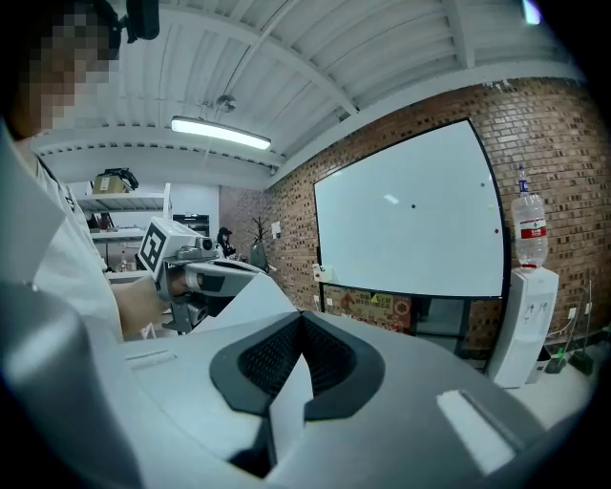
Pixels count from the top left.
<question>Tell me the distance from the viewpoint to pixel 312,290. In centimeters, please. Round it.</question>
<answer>about 197 centimeters</answer>
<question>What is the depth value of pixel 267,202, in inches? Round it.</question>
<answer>about 111 inches</answer>
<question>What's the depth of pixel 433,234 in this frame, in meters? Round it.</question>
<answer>about 0.54 meters</answer>
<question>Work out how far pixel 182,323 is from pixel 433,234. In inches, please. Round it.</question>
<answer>about 35 inches</answer>
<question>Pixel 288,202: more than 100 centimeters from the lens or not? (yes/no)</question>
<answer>yes</answer>
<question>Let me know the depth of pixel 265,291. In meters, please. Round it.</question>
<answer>about 0.17 meters</answer>
